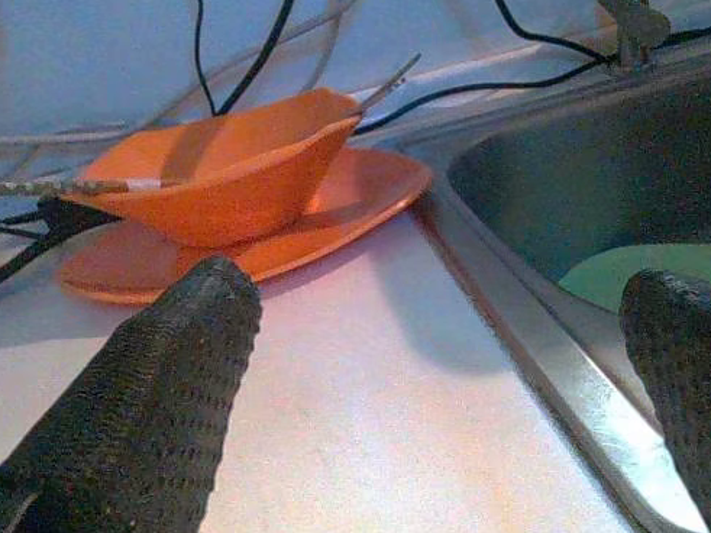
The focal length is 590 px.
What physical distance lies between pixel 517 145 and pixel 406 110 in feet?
0.39

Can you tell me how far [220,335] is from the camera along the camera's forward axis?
0.09m

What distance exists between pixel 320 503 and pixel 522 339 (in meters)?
0.09

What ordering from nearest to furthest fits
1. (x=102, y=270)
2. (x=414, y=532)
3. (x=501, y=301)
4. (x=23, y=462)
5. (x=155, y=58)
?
(x=23, y=462) → (x=414, y=532) → (x=501, y=301) → (x=102, y=270) → (x=155, y=58)

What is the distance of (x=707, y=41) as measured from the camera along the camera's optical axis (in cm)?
54.5

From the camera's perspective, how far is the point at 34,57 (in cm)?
48.4

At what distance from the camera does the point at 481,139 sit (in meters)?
0.46

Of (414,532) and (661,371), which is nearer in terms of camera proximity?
(661,371)

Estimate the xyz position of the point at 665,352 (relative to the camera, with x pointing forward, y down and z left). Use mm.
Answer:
(86, 13, -47)

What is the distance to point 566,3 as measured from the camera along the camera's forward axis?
1.735 feet

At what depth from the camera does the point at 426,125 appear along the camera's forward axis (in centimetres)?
51.8

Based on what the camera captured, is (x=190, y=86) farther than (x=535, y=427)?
Yes

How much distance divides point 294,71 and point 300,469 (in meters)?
0.41

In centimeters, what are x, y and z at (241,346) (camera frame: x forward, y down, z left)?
(9.4, 1.3, 1.8)

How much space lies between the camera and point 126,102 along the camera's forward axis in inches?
19.94

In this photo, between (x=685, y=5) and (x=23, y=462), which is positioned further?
(x=685, y=5)

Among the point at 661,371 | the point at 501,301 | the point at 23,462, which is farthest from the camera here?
the point at 501,301

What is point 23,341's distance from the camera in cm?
33.5

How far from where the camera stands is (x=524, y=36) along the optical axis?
1.693 feet

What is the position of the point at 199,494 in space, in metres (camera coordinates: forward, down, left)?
(0.077, 0.030, 0.020)

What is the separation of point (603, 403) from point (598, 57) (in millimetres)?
463

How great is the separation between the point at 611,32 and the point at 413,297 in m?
0.42

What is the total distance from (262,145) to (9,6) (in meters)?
0.24
